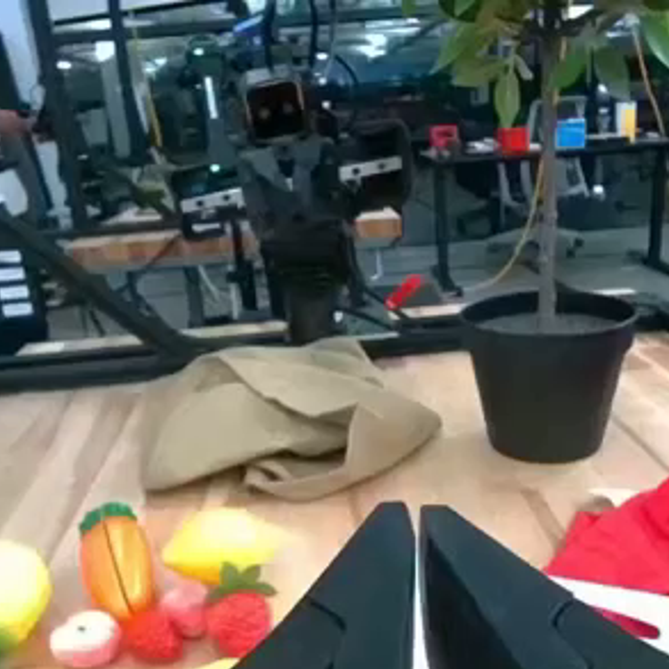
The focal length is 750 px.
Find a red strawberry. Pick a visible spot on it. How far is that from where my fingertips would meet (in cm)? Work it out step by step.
Where the fingertips would meet: pixel (434, 537), depth ≈ 10.9 cm
Red strawberry: pixel (236, 615), depth ≈ 34.9 cm
Forward = object depth − fingertip depth = 34.9 − 10.9 = 24.0 cm
Right of the fingertips ≈ -7.0 cm
Down from the fingertips ≈ 7.8 cm
Straight-line distance = √(forward² + right² + down²) = √(24.0² + (-7.0)² + 7.8²) = 26.2 cm
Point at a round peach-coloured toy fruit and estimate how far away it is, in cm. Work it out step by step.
Location: (87, 635)
Edge pixels: (51, 639), (119, 639)
Apparent size = 119 − 51 = 68 px
Actual size ≈ 3.2 cm
Distance from the camera = focal length × actual size ÷ apparent size = 750 × 3.2 ÷ 68 = 35.3 cm
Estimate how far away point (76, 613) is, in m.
0.396
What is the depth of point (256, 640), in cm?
34.7
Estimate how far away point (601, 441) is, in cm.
52.6
